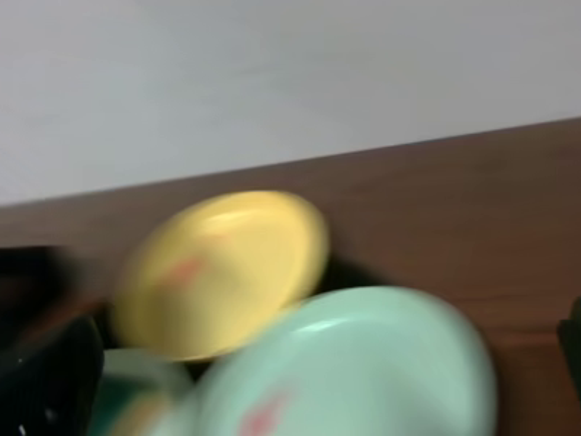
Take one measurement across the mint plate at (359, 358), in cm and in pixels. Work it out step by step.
Physical size ≈ 18.2 cm
Opposite edges: (222, 361), (491, 361)
Size in pixels = 491 − 222 = 269 px
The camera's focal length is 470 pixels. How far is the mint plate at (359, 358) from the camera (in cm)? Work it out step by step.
Distance = focal length × physical size / size in pixels = 470 × 18.2 / 269 = 31.8 cm
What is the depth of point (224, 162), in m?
0.701
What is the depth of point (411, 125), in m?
0.615
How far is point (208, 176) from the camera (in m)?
0.716
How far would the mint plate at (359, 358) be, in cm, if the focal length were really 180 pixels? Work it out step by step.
Distance = focal length × physical size / size in pixels = 180 × 18.2 / 269 = 12.2 cm
